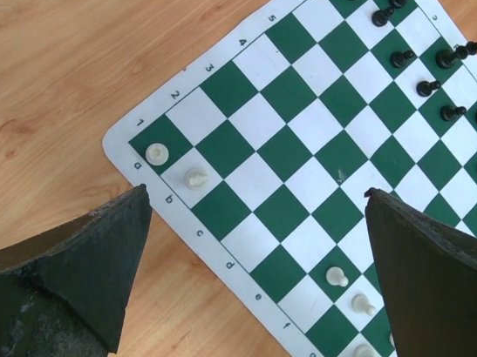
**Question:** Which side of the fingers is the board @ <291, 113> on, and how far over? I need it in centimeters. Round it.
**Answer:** Right: 3 centimeters

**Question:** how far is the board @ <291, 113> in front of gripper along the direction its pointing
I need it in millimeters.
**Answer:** 157 millimeters

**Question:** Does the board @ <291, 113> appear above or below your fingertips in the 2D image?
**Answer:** Above

